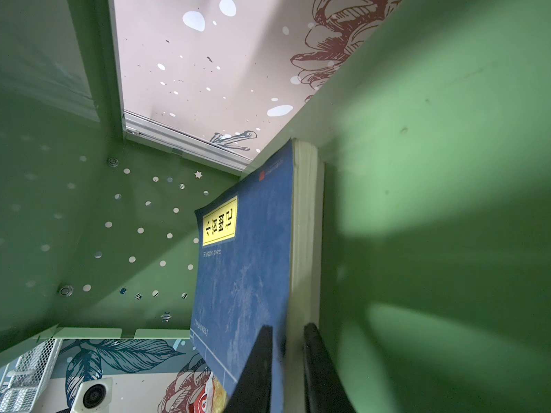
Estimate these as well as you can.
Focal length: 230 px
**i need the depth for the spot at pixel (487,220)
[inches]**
2.6 in.

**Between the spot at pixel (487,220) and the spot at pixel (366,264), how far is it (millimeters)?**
48 mm.

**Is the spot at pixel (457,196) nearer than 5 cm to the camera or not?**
No.

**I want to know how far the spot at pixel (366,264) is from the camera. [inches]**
4.1 in.

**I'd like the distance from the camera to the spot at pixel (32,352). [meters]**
0.465 m.

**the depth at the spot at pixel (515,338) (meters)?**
0.058 m.

